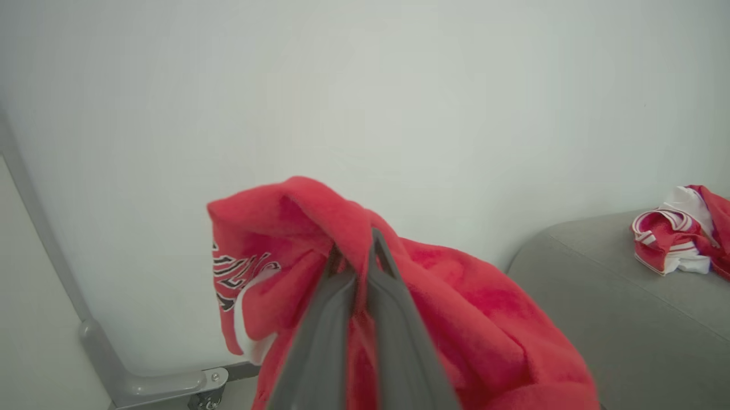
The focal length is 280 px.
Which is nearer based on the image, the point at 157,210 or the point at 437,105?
the point at 157,210

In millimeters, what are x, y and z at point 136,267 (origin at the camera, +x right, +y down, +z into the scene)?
(-369, 114, 437)

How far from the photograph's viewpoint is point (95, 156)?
1.204ft

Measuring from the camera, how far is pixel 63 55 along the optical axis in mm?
317

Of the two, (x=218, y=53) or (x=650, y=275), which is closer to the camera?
(x=218, y=53)

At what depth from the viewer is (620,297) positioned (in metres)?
0.445

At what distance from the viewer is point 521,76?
0.516 metres

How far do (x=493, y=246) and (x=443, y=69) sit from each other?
42.1cm

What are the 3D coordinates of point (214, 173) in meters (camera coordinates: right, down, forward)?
(-0.231, -0.036, 0.425)

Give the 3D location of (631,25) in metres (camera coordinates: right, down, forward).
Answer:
(0.553, -0.358, 0.541)

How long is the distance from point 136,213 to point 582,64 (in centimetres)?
84.9

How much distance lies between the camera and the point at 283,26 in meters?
0.381

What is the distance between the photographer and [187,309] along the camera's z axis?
1.606 ft

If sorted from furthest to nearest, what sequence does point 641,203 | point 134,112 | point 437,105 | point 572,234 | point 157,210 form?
point 641,203 > point 572,234 > point 437,105 > point 157,210 > point 134,112

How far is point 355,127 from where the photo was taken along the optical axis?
0.463 m

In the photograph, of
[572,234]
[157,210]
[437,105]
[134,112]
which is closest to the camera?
[134,112]

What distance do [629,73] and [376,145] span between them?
60.3 centimetres

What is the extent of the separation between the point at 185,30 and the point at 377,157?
0.328 meters

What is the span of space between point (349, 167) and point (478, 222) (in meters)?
0.327

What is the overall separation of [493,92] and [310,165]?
360mm

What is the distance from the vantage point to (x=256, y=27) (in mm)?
372

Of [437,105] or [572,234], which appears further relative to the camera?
[572,234]

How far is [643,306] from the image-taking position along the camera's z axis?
415 millimetres
